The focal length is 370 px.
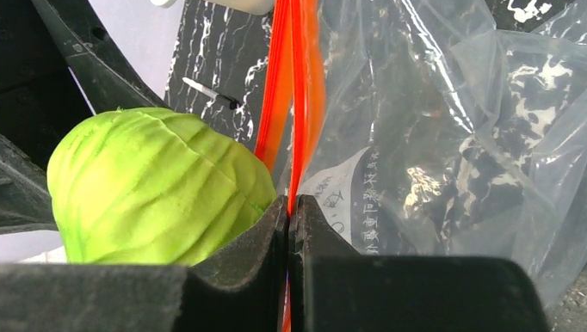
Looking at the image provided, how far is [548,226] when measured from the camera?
0.841 feet

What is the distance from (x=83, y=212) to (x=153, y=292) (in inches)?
4.13

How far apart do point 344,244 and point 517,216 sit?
0.23 metres

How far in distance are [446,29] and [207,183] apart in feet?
0.88

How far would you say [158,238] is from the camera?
0.387ft

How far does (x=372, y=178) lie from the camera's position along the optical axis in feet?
1.17

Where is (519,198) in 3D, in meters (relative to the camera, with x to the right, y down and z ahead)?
(0.170, 0.024, 0.271)

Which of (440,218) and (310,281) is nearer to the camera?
(310,281)

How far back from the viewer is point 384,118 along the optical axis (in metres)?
0.35

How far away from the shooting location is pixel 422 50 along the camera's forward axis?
1.049ft

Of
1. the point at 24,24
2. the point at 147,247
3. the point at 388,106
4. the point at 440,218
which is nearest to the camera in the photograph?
the point at 147,247

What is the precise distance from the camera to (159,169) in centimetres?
12.5

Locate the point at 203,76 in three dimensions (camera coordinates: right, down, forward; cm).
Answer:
(-14.5, -14.4, 60.8)

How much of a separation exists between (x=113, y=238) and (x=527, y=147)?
0.28 m

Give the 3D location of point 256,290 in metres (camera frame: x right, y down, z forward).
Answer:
(-0.006, 0.021, 0.065)

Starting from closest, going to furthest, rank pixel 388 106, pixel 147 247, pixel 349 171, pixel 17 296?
pixel 17 296 → pixel 147 247 → pixel 388 106 → pixel 349 171

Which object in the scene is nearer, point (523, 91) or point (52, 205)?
point (52, 205)

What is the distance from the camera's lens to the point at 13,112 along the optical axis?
0.19 meters

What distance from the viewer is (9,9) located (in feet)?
0.61

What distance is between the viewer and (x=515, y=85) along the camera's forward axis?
10.86 inches

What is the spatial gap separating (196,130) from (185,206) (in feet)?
0.11

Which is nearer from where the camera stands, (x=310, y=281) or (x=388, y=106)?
(x=310, y=281)

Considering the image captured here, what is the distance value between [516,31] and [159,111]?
272mm
